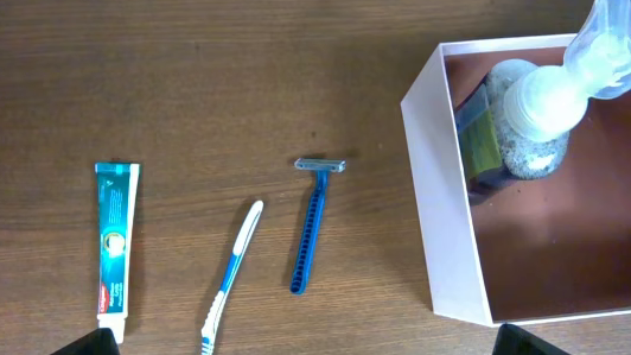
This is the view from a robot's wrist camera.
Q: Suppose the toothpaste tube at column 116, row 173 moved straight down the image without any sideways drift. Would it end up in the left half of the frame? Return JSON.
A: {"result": "yes"}
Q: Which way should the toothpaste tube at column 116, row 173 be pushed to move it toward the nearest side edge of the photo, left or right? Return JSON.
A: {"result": "left"}
